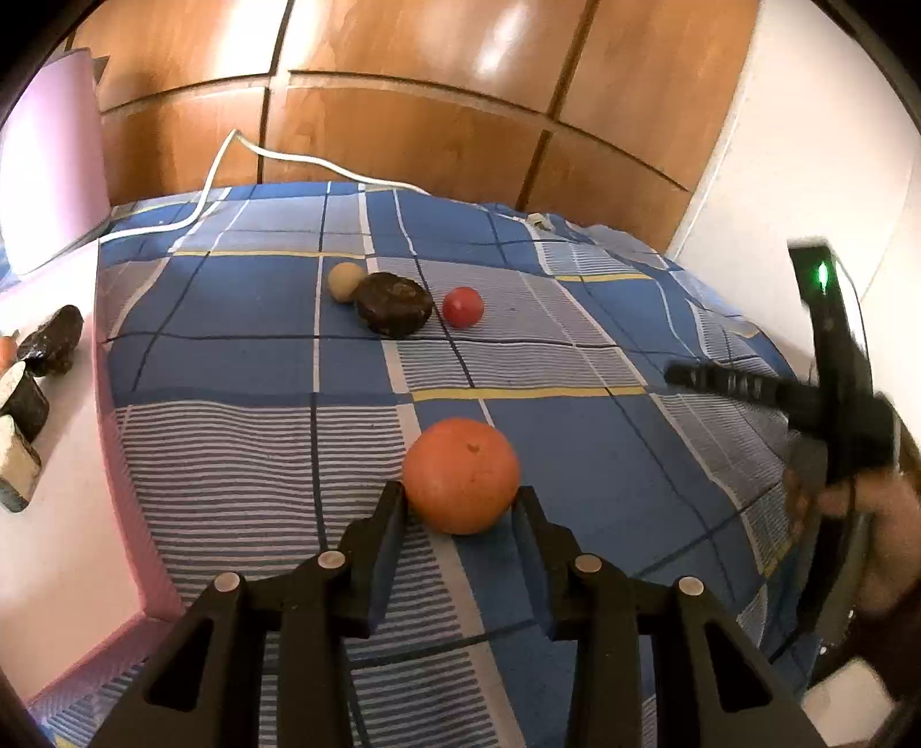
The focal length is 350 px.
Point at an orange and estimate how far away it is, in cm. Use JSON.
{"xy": [461, 475], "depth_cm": 10.3}
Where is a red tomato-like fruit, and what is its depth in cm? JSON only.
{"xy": [462, 306], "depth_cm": 20.2}
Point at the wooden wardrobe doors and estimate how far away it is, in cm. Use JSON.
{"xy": [403, 126], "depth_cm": 35.3}
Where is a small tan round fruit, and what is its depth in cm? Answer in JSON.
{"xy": [346, 281], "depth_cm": 19.0}
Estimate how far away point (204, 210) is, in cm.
25.9
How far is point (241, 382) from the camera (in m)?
0.139
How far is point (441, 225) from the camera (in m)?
0.325
